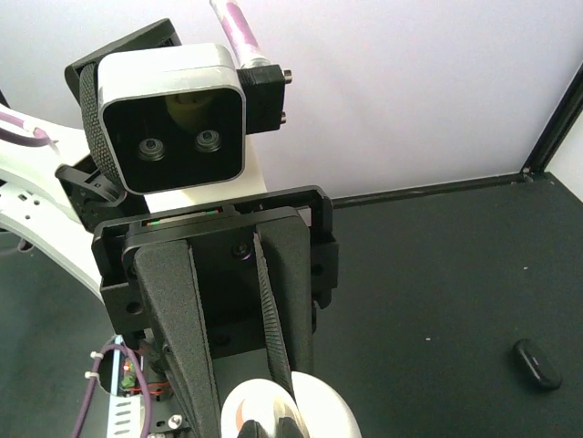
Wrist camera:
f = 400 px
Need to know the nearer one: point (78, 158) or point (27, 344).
point (78, 158)
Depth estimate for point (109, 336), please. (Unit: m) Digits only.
0.545
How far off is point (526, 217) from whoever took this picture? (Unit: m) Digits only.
0.744
